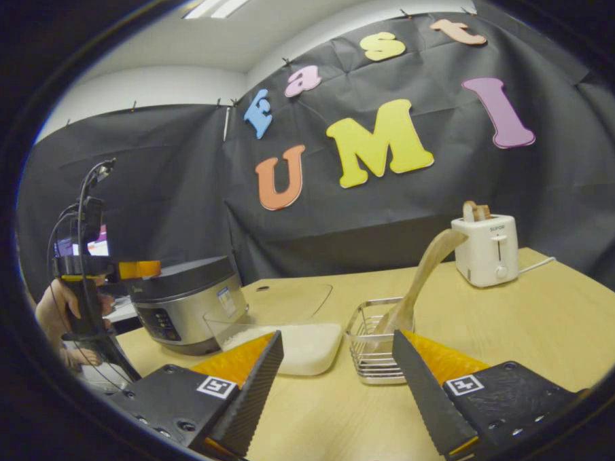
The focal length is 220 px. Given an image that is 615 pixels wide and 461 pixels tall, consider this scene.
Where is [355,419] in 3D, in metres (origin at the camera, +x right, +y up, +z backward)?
(0.044, -0.231, -0.153)

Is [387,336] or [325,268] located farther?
[325,268]

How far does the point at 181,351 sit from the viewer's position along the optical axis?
35.3 cm

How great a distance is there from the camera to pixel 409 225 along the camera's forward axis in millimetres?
673

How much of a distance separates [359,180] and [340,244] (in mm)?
278

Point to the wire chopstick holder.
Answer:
(373, 348)

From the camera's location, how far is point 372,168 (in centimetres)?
72.9

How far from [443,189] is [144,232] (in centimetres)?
140.5

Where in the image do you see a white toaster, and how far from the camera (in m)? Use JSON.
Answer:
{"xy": [486, 249], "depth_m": 0.368}

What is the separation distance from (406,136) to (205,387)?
0.808 m

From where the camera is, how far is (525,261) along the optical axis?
39.2 centimetres

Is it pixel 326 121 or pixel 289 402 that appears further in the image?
pixel 326 121

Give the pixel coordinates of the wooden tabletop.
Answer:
(539, 328)

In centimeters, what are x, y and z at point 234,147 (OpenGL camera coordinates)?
(-46.6, 59.4, -126.3)

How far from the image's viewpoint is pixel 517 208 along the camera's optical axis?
17.88 inches

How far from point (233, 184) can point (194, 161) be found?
1.133 feet

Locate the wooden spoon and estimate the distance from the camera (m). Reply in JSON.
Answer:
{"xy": [424, 273], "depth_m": 0.196}

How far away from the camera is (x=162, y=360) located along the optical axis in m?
0.339

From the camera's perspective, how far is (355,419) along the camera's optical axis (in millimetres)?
153

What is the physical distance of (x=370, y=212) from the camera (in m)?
0.748

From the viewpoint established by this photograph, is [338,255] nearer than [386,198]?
No
